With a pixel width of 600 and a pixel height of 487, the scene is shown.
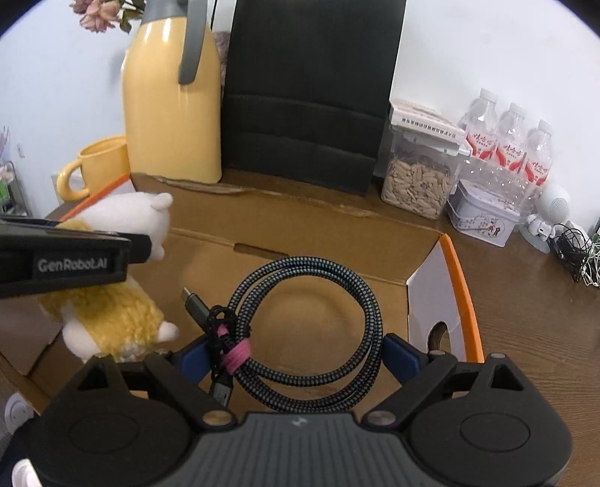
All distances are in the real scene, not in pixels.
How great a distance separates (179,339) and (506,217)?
1.467 ft

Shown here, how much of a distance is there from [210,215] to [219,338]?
0.177 m

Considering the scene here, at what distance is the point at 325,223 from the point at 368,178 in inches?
7.48

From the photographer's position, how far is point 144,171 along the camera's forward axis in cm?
31.6

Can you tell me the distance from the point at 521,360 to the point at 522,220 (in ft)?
1.125

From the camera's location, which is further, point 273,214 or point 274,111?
point 274,111

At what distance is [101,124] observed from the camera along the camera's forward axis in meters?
0.576

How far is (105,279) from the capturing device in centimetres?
9.3

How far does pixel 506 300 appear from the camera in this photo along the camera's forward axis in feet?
0.895

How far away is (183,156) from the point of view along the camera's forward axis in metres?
0.315

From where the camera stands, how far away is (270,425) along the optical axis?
54 millimetres

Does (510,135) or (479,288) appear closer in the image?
(479,288)

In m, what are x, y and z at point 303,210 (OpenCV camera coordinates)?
(0.003, -0.052, 0.239)

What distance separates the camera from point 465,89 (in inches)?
13.29

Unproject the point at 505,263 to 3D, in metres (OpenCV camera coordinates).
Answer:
(0.304, -0.010, 0.333)

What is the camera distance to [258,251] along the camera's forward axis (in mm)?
279

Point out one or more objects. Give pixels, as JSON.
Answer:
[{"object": "coiled cable", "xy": [311, 330]}]
